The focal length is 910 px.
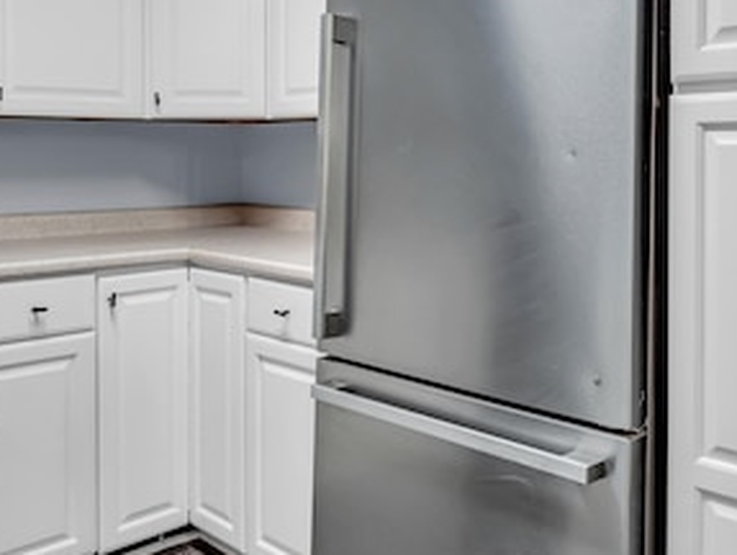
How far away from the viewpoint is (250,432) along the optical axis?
2548 millimetres

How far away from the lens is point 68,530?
2.58 metres

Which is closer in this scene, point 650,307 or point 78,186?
point 650,307

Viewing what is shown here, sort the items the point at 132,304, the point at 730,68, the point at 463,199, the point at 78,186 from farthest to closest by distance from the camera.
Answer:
1. the point at 78,186
2. the point at 132,304
3. the point at 463,199
4. the point at 730,68

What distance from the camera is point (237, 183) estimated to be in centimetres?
355

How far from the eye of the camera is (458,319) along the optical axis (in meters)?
1.77

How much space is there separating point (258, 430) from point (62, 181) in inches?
46.7

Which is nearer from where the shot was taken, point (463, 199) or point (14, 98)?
point (463, 199)

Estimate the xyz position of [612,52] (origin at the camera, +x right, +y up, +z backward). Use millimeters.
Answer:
(408, 376, -1479)

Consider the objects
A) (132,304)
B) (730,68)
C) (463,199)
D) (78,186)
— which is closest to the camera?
(730,68)

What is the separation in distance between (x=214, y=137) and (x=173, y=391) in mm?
1145

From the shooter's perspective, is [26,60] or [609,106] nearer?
[609,106]

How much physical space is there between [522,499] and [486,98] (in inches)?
28.9

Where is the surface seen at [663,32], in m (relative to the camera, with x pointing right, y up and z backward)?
(0.50, 0.42, -1.50)

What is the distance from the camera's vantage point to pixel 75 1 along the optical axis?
2.78 metres

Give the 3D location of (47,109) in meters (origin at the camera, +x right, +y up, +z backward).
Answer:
(-0.98, 0.52, -2.77)

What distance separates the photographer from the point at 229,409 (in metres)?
2.61

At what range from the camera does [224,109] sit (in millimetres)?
2974

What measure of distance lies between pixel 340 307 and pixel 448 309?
1.08 ft

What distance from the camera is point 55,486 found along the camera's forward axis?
2.54m

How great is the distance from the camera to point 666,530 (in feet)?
5.22

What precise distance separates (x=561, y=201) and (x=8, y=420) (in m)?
1.61

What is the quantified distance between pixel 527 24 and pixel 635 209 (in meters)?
0.39
